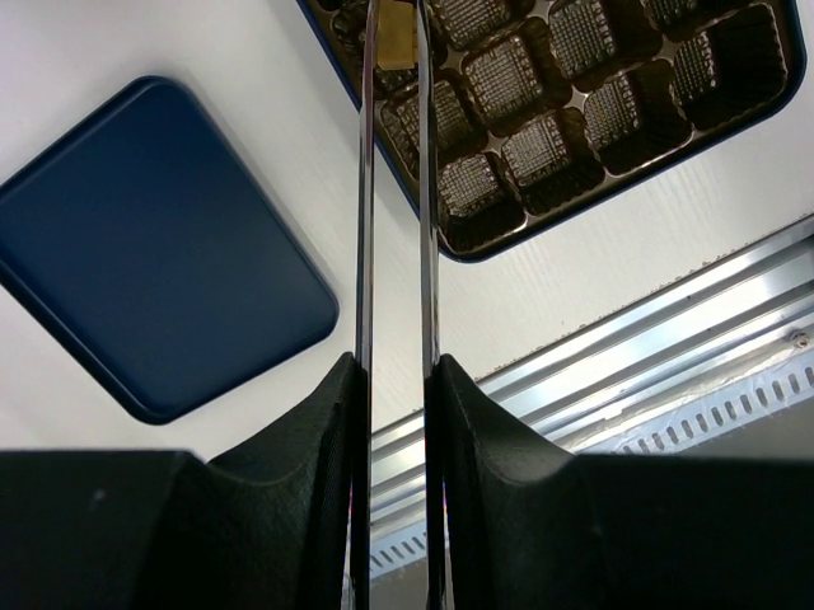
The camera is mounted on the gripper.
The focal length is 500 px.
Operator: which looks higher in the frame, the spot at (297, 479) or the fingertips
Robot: The fingertips
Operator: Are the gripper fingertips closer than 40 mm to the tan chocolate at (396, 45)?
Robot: Nope
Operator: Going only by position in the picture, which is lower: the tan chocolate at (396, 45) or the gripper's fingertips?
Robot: The gripper's fingertips
